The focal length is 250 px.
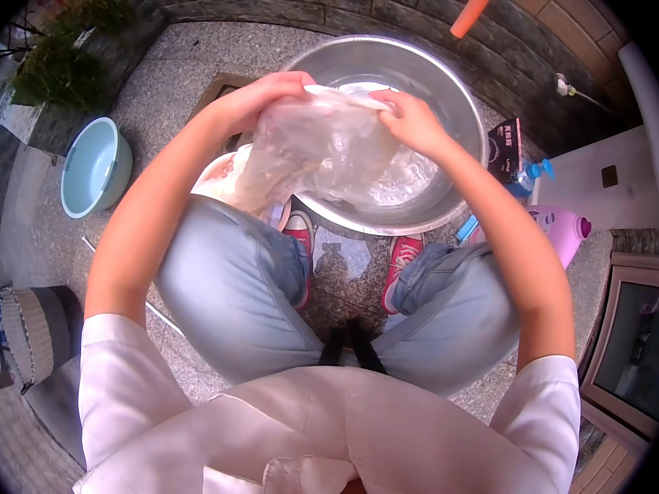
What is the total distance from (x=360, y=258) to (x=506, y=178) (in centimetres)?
45.0

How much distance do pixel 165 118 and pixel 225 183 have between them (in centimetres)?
49.7

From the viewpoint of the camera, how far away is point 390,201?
1.952 feet

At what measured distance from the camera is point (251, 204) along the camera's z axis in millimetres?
509

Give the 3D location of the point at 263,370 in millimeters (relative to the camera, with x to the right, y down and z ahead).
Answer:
(-88, 168, 306)

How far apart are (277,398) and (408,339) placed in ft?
0.767

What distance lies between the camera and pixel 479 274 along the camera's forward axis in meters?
0.291

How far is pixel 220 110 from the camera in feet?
0.726

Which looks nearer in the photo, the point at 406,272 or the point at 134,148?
the point at 406,272

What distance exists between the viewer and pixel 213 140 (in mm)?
228

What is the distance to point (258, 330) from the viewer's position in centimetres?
29.7

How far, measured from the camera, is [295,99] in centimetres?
24.8

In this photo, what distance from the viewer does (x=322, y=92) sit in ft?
0.874

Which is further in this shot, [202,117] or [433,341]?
[433,341]

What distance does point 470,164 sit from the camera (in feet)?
0.825

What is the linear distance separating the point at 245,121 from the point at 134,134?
32.09 inches

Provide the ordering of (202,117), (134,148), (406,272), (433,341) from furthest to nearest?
(134,148) → (406,272) → (433,341) → (202,117)

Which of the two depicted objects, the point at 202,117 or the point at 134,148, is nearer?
the point at 202,117

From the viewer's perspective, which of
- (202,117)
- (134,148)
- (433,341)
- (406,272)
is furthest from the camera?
(134,148)

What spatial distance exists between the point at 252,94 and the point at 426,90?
58.7 centimetres

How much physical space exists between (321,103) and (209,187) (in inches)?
14.37

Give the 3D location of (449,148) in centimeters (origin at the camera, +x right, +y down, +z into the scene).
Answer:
(14.4, -11.7, 26.3)

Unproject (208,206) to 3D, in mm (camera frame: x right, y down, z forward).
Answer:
(-140, -48, 268)
